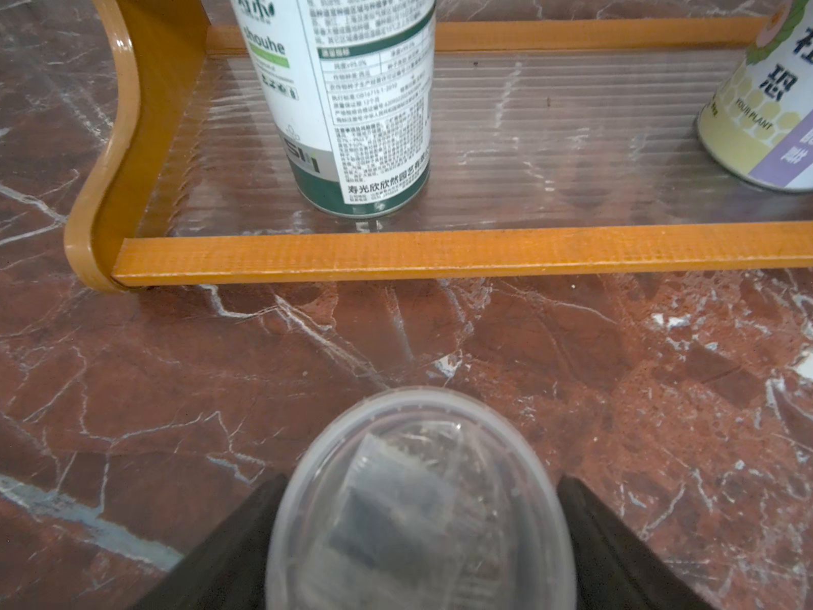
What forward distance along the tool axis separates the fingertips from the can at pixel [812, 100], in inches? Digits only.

4.3

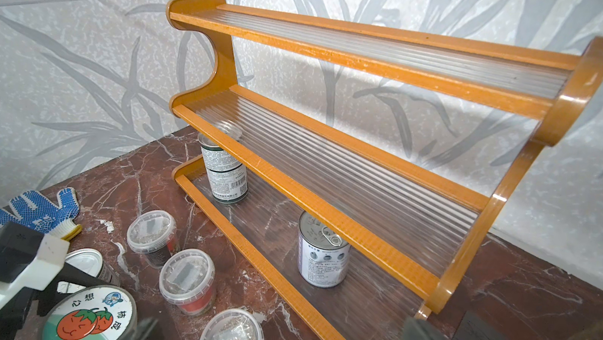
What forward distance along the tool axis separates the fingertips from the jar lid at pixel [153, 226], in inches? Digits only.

10.4

